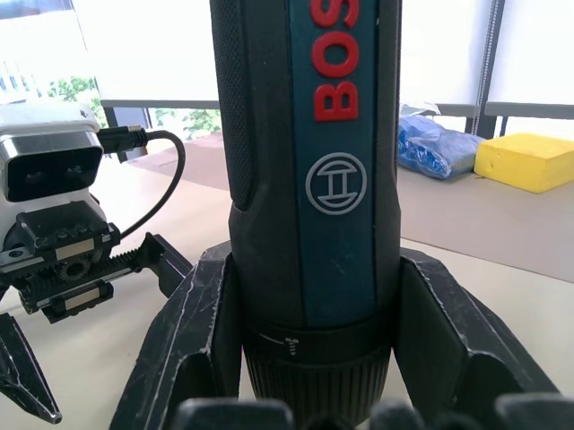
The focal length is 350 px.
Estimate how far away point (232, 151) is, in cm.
6.8
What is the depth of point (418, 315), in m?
0.072
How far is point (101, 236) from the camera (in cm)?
19.0
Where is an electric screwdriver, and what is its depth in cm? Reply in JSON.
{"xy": [308, 67], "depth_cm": 6.0}
